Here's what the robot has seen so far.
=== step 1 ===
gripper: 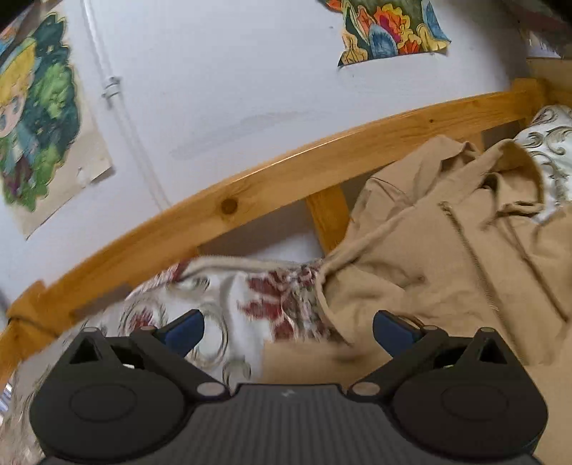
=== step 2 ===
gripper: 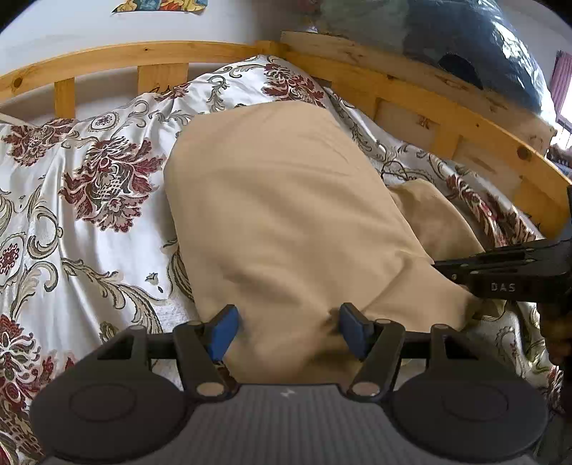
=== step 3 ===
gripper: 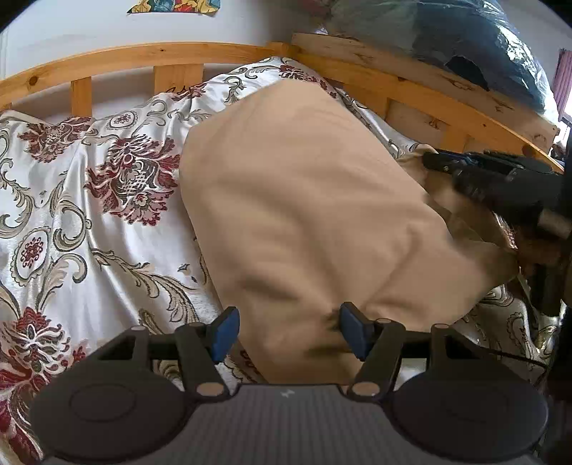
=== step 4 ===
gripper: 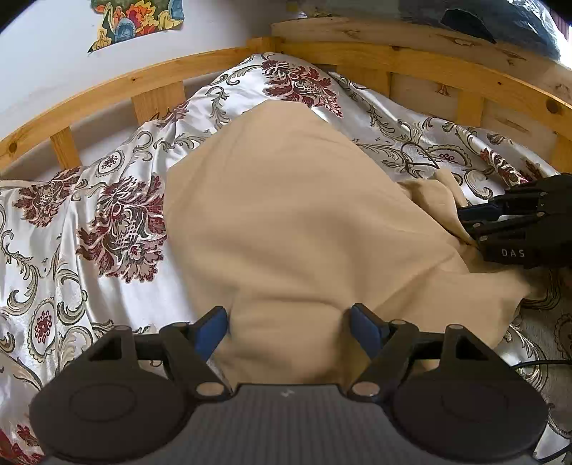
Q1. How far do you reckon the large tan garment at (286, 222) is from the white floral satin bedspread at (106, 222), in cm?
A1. 27.8 centimetres

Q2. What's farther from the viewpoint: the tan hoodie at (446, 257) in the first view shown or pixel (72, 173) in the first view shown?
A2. pixel (72, 173) in the first view shown

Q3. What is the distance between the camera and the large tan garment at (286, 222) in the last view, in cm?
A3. 17.1 centimetres

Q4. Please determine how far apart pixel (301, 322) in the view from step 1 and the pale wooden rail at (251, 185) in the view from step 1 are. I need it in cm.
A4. 16.0 centimetres

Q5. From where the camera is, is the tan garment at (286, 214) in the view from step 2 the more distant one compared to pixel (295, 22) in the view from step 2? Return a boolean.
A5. false

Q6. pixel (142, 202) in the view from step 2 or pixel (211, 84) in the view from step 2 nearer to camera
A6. pixel (142, 202) in the view from step 2

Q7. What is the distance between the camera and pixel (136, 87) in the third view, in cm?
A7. 43.5 centimetres

